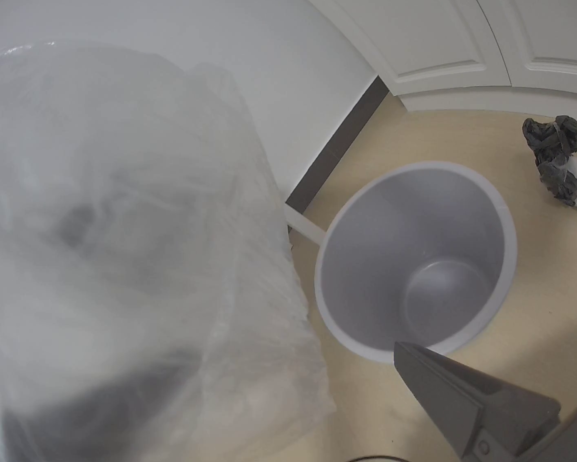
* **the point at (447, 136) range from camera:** 47.5 cm
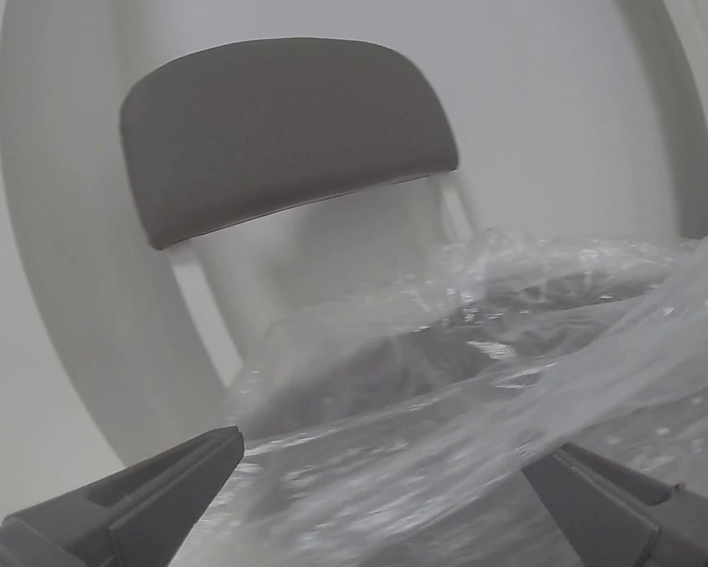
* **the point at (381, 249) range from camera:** 48.3 cm
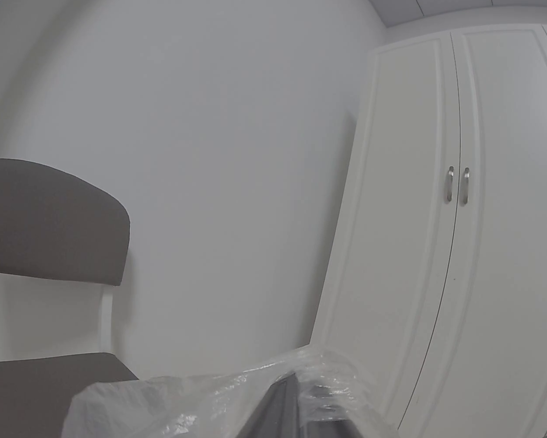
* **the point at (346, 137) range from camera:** 118.8 cm
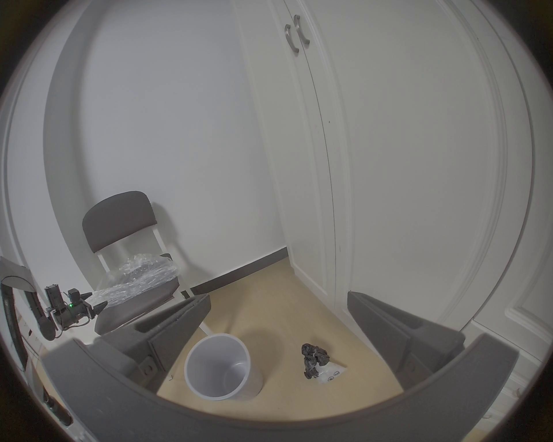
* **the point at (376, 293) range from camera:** 33.7 cm
